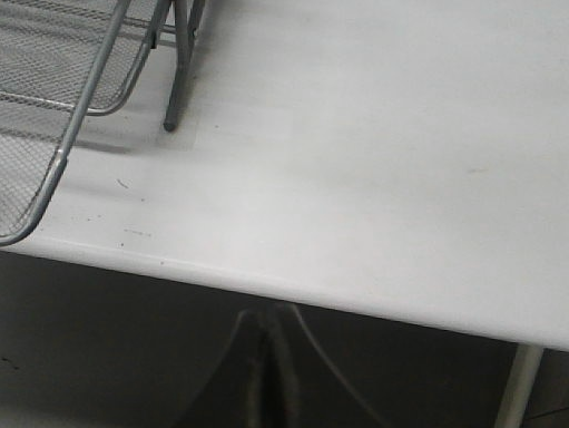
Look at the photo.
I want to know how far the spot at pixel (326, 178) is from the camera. Relative to the camera, the spot at pixel (326, 178) sits at a depth of 42.4 cm.
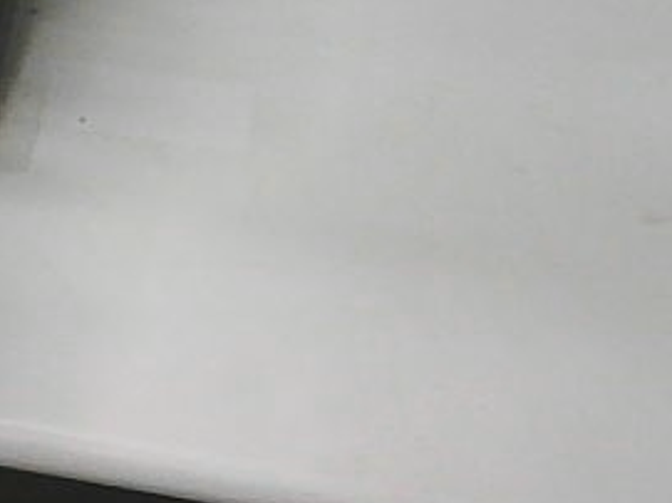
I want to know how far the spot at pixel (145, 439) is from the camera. Relative to the camera, the spot at pixel (145, 439) sits at a depth of 37.8 cm.
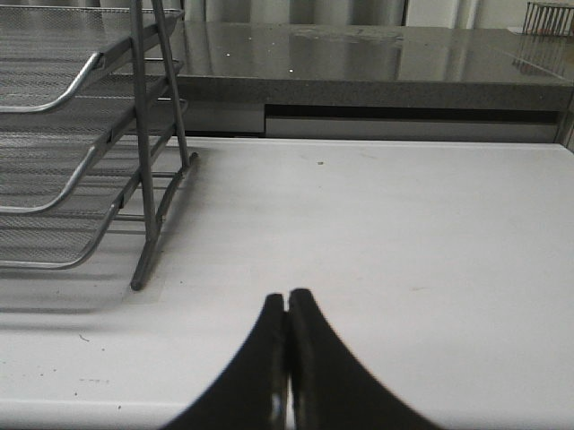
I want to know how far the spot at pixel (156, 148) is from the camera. Relative to the camera, the spot at pixel (156, 148) sits at a depth of 46.1 cm.
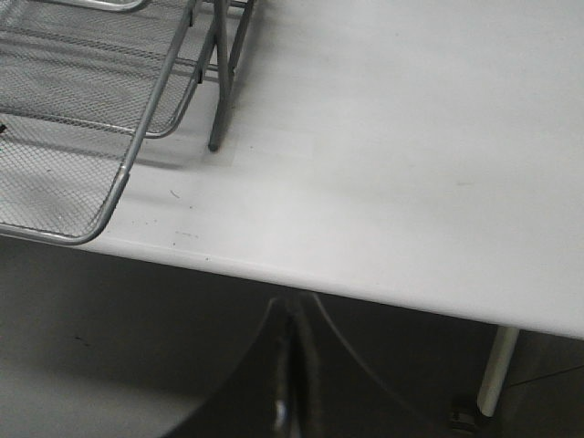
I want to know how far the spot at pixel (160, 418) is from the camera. Relative to the camera, the spot at pixel (160, 418) sits at a depth of 102.6 cm.
